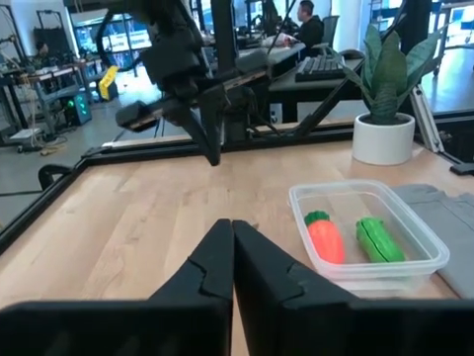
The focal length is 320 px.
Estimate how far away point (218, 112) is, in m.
0.361
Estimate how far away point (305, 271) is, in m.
0.070
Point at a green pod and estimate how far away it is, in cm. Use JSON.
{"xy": [381, 248], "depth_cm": 33.0}
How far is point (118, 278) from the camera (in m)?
0.388
